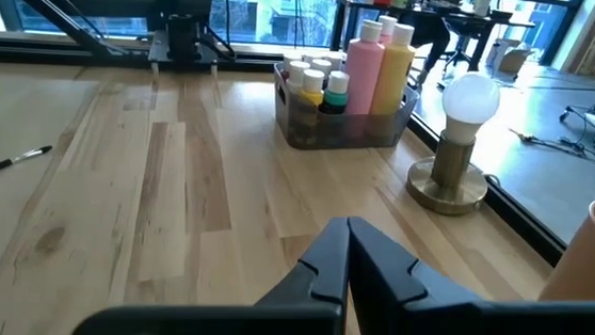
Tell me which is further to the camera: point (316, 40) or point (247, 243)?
point (316, 40)

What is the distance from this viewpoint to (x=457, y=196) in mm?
396

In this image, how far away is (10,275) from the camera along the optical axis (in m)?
0.280

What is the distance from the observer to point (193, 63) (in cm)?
67.4

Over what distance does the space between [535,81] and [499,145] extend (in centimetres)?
210.4

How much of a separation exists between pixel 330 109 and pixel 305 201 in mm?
142

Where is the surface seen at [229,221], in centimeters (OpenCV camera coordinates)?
(-6.8, 5.5, 35.5)

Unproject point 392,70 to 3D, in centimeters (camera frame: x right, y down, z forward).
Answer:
(13.4, -13.4, 47.4)

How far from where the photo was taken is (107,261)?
0.981 ft

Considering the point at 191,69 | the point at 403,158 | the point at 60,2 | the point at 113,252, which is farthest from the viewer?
the point at 60,2

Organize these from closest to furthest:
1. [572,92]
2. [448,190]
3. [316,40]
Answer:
1. [448,190]
2. [316,40]
3. [572,92]

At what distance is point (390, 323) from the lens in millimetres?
63

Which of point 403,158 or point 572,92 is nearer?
point 403,158

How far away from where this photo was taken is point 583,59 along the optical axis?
159.19 inches

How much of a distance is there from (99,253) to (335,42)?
2.574 meters

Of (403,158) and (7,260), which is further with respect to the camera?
(403,158)

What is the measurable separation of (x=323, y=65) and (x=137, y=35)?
1.728ft

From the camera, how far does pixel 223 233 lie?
1.121 feet

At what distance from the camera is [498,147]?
96.44 inches

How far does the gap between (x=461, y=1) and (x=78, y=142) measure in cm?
281.7

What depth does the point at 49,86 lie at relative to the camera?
1.831ft

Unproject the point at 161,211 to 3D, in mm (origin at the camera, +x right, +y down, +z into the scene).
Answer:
(-136, 45, 357)

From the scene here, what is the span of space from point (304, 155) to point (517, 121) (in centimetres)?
312.9
